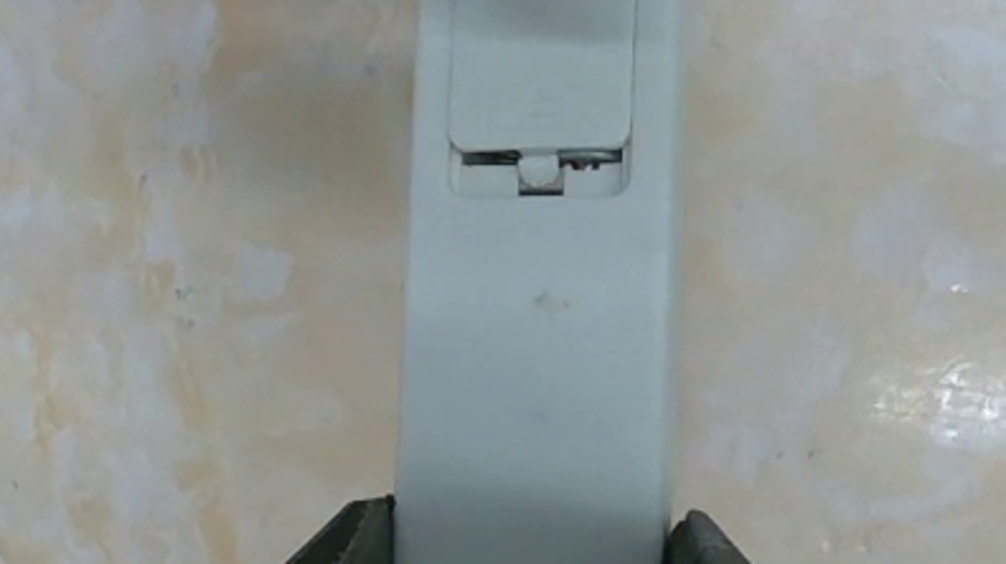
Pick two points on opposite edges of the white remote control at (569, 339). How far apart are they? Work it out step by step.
Actual span ≈ 3.4 cm
Opposite edges: (407, 332), (671, 344)
Span in pixels = √((671 - 407)² + (344 - 332)²) = 264 px
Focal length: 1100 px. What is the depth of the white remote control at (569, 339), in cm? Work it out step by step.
Distance from the camera = focal length · actual span / span in pixels = 1100 · 3.4 / 264 = 14.2 cm
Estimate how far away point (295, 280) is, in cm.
25.0
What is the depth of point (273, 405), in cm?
25.4
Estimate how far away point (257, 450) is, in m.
0.26
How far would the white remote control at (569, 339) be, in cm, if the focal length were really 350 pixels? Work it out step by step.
Distance from the camera = focal length · actual span / span in pixels = 350 · 3.4 / 264 = 4.5 cm
